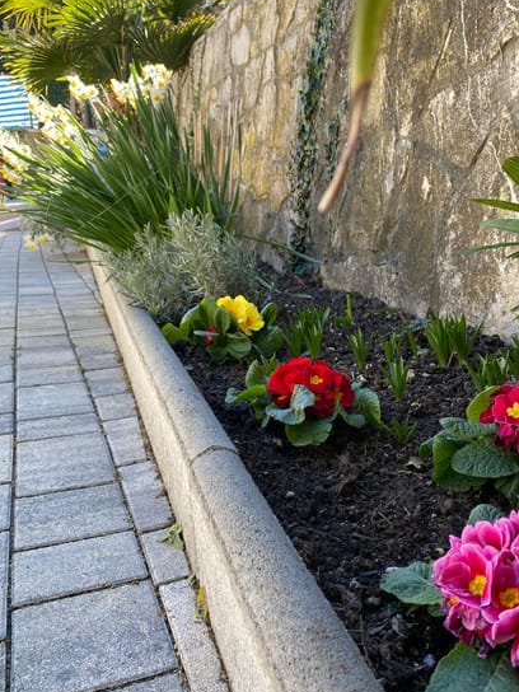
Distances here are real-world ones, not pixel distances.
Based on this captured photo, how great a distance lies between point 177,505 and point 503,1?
1.82 m

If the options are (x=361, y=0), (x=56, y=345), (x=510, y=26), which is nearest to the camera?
(x=361, y=0)

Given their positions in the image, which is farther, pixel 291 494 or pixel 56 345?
pixel 56 345

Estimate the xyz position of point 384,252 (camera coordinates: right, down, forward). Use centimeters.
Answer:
(53, -39, 270)

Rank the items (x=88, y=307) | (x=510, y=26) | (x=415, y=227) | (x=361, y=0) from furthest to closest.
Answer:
(x=88, y=307), (x=415, y=227), (x=510, y=26), (x=361, y=0)

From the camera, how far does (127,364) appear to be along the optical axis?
2830 millimetres

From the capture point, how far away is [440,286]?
7.70 ft

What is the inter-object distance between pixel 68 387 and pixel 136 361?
0.48 m

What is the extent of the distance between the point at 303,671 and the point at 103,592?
745 millimetres

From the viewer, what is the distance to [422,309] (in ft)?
8.06

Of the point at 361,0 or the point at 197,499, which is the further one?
the point at 197,499

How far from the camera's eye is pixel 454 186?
7.44 ft

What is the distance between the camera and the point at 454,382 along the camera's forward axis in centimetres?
188

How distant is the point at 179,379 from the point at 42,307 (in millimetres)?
2560

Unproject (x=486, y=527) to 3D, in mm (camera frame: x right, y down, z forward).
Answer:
(330, 264, 939)

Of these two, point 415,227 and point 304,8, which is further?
point 304,8

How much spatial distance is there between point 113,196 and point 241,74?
176cm

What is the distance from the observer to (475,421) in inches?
54.9

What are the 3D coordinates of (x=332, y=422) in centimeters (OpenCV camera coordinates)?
(19, 20, 164)

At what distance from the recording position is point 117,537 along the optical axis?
1659mm

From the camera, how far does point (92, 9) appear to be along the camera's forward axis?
21.7 ft

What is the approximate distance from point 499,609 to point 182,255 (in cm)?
225

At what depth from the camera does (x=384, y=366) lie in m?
2.11
